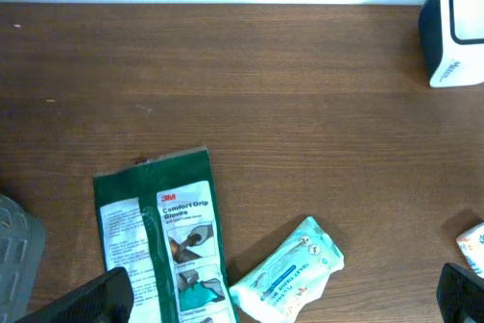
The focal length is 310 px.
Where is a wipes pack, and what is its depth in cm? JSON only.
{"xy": [284, 284], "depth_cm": 31.9}
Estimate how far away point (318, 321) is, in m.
0.346
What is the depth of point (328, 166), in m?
0.394
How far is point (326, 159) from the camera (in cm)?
39.6
